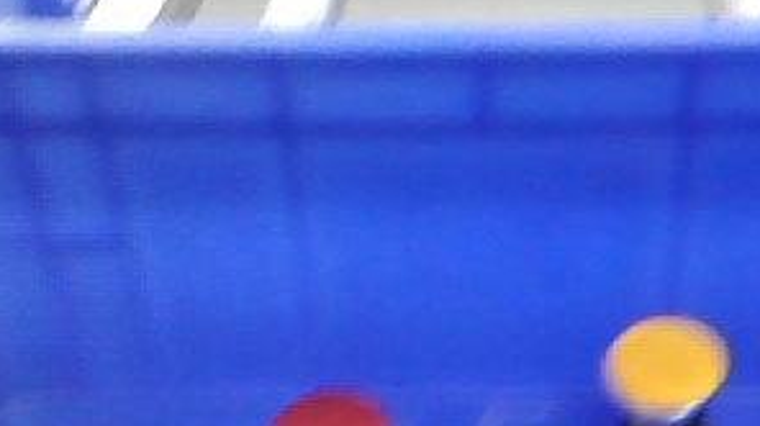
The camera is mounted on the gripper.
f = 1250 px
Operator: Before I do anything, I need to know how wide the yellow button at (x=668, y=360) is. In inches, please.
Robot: 1.5
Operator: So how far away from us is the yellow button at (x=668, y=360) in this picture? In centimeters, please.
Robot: 39.8
